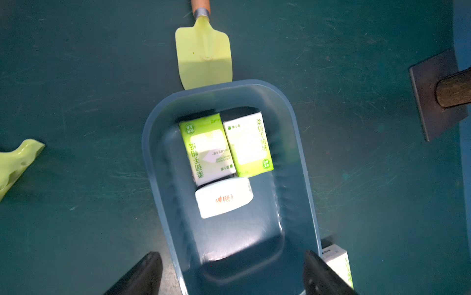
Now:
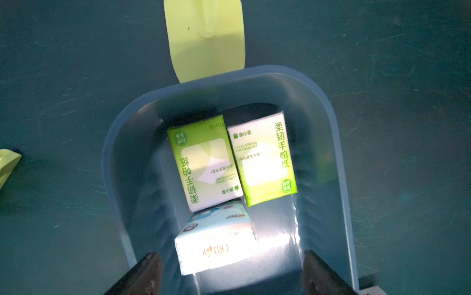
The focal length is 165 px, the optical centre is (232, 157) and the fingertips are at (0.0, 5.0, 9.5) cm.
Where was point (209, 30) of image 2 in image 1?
[208, 55]
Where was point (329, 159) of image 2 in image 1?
[293, 145]
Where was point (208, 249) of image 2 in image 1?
[219, 198]
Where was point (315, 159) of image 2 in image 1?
[284, 145]
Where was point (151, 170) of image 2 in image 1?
[163, 156]
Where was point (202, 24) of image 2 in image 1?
[203, 51]
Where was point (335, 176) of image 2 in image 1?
[298, 157]
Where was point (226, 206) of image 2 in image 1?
[224, 179]
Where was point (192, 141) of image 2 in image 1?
[198, 131]
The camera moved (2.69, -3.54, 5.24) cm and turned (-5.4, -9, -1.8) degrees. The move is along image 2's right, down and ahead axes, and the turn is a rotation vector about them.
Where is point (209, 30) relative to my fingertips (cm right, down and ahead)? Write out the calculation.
Same point in image 1: (208, 55)
Lens distortion: small
Corrected for the turn = (208, 55) rotated by (5.4, 9, 1.8) degrees = (237, 33)
Disparity in x = 237 - 209 = 28 px
Pixels from centre = 237 - 232 = 5 px
Depth = (focal length · move right - pixels from centre · move ahead) / disparity = (165 · 2.69 - 5 · 5.24) / 28 = (443.85 - 26.2) / 28 = 417.65 / 28 = 14.9 cm
Right of the camera ≈ -2.1 cm
Down from the camera ≈ -10.7 cm
From the fingertips = (right, down, depth) - fingertips = (-2.1, -10.7, 14.9) - (0.0, 5.0, 9.5) = (-2.1, -15.7, 5.4) cm
Would the fingertips close on that exact spot? no
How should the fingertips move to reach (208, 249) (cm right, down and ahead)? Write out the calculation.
Same point in image 1: (219, 198)
Lens distortion: small
Corrected for the turn = (219, 198) rotated by (5.4, 9, 1.8) degrees = (244, 182)
Disparity in y = 182 - 249 = -67 px
Pixels from centre = 182 - 157 = 25 px
Depth = (focal length · move down - pixels from centre · move ahead) / disparity = (165 · (-3.54) - 25 · 5.24) / (-67) = (-584.1 - 131) / (-67) = -715.1 / (-67) = 10.7 cm
Right of the camera ≈ -1.6 cm
Down from the camera ≈ 5.5 cm
From the fingertips = (right, down, depth) - fingertips = (-1.6, 5.5, 10.7) - (0.0, 5.0, 9.5) = (-1.6, 0.5, 1.2) cm
Would the fingertips close on that exact spot? maybe
